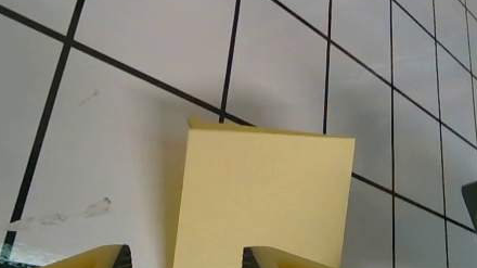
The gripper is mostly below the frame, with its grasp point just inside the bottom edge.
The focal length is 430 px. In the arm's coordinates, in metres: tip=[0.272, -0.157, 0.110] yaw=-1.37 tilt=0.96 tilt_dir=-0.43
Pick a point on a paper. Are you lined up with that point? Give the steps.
Paper: pixel (265, 214)
Going straight down, the gripper lands at: (22, 246)
Gap right in the picture: about 0.104 m
Gap up in the picture: about 0.014 m
Picture right, in the arm's axes = (cos(yaw), sin(yaw)) = (cos(-1.37), sin(-1.37)) = (0.199, -0.980)
Picture up, in the arm's axes = (-sin(yaw), cos(yaw)) = (0.980, 0.199)
Move = gap right * picture right + gap up * picture up = 0.104 * (0.199, -0.980) + 0.014 * (0.980, 0.199) = (0.034, -0.099) m
Target = tip + move = (0.272, -0.157) + (0.034, -0.099) = (0.306, -0.256) m
Length of the move = sqrt(0.034^2 + (-0.099)^2) = 0.105 m
Lined up (within 0.02 m)? 0.105 >= 0.02, so no
